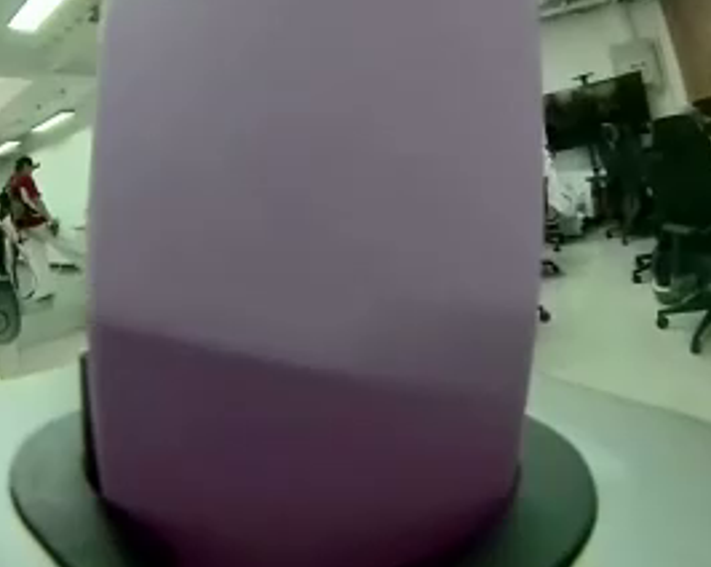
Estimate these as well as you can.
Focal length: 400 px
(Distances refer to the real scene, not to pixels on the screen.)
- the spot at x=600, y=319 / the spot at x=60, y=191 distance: 5.66 m.
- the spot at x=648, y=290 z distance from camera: 2.63 m.
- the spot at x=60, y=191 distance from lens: 4.25 m.
